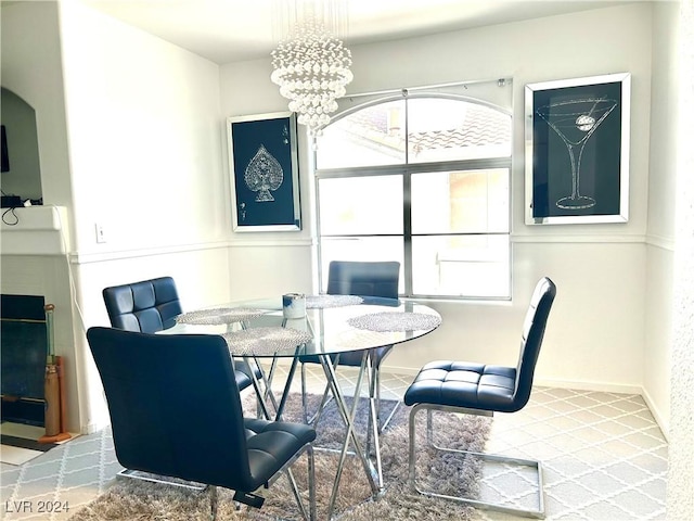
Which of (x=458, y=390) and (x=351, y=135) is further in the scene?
(x=351, y=135)

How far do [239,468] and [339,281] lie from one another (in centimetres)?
188

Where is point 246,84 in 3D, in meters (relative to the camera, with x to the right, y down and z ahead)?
(-0.85, -1.49, 4.12)

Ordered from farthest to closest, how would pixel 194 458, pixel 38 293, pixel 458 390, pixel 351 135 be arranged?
pixel 351 135
pixel 38 293
pixel 458 390
pixel 194 458

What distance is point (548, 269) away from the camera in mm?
3445

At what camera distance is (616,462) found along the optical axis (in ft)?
7.97

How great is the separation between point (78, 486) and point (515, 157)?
3.27 meters

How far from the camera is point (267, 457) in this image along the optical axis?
163 centimetres

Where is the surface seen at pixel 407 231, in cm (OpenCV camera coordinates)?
(47, -23, 385)

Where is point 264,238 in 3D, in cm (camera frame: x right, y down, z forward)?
(-71, -19, 421)

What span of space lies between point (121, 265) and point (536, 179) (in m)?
2.87

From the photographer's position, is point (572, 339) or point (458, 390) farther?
point (572, 339)

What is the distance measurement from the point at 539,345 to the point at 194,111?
319 cm

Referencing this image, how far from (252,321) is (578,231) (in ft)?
7.58

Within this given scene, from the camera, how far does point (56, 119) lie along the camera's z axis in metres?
2.89

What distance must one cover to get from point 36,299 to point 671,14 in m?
4.04

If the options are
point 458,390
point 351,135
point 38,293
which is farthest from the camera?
point 351,135

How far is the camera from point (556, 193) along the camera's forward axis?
11.0ft

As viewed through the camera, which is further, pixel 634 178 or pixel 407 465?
pixel 634 178

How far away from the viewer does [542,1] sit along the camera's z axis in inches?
121

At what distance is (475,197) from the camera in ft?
12.0

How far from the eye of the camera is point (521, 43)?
3.39 m

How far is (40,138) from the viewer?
116 inches
